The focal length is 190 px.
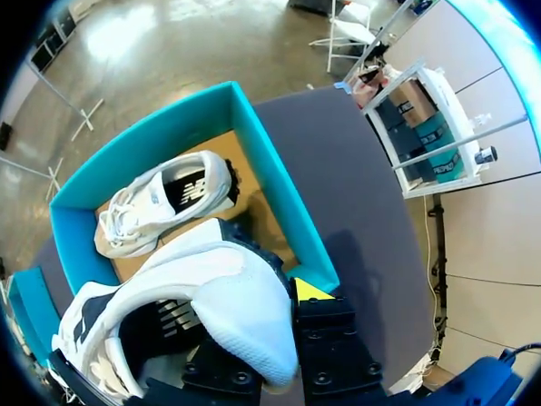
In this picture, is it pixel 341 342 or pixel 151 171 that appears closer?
pixel 341 342

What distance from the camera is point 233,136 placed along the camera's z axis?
1.135 feet

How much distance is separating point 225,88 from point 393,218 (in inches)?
17.18

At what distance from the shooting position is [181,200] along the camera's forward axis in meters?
0.274

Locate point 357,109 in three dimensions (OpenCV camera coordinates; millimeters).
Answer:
(218, -243, 413)

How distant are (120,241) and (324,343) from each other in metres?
0.297

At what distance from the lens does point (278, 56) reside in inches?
50.90

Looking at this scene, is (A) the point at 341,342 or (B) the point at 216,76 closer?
(A) the point at 341,342

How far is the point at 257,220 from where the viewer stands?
33.8cm

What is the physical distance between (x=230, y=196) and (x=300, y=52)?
175.5cm

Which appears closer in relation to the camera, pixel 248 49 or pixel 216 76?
pixel 216 76

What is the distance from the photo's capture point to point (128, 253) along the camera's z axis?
0.254 m

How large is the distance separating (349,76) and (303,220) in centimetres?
120.9

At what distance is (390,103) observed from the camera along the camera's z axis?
40.10 inches

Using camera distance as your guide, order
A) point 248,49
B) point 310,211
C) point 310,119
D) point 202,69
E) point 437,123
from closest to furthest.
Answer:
1. point 310,211
2. point 310,119
3. point 437,123
4. point 202,69
5. point 248,49

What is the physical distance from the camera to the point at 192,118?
0.247 metres

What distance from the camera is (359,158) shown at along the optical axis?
1.287 feet

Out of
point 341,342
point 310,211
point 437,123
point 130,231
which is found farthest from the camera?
point 437,123

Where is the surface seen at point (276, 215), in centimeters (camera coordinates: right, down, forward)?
(1.0, 2.2, 32.8)

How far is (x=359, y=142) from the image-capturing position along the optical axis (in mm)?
399

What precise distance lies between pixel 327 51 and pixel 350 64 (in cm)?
27.0

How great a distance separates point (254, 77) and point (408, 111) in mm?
1122

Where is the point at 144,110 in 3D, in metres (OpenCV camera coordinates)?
(-0.941, -0.688, 1.070)
